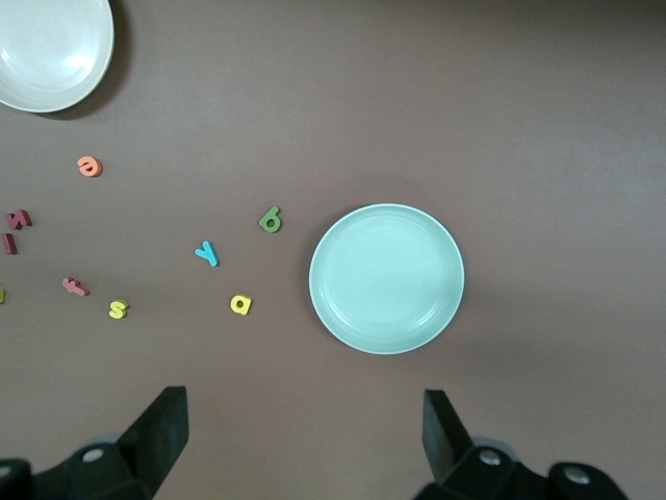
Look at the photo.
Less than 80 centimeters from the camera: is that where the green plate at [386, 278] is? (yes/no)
Yes.
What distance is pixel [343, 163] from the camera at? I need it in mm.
518
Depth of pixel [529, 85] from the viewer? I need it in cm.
50
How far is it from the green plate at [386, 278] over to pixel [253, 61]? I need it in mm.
324
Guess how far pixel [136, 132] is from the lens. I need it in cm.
52
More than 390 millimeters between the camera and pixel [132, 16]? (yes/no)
Yes.
